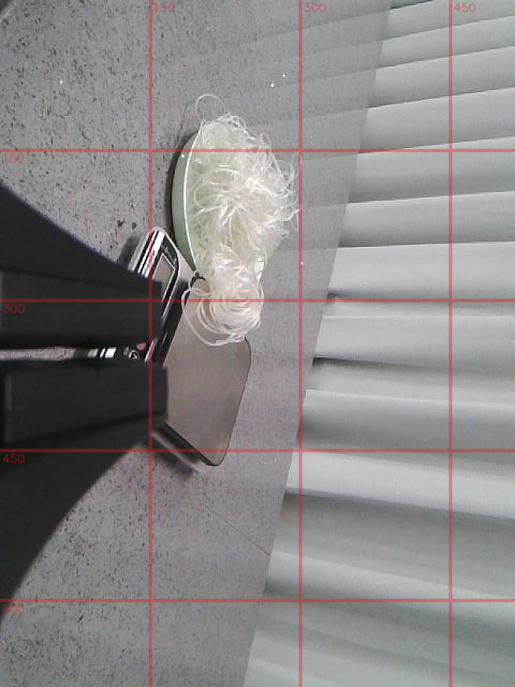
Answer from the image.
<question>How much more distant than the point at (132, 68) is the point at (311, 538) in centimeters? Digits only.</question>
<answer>33.0</answer>
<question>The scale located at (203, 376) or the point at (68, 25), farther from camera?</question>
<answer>scale located at (203, 376)</answer>
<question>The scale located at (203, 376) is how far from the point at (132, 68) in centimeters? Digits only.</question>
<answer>26.1</answer>
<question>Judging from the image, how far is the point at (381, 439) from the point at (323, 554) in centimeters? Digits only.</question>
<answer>19.1</answer>
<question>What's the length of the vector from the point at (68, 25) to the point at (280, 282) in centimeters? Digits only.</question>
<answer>41.3</answer>
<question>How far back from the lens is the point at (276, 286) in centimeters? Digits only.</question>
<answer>71.4</answer>
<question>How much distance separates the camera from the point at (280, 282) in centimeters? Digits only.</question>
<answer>72.5</answer>
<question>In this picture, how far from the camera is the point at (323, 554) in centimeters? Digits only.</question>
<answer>73.9</answer>
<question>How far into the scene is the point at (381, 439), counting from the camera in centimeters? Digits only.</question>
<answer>81.7</answer>
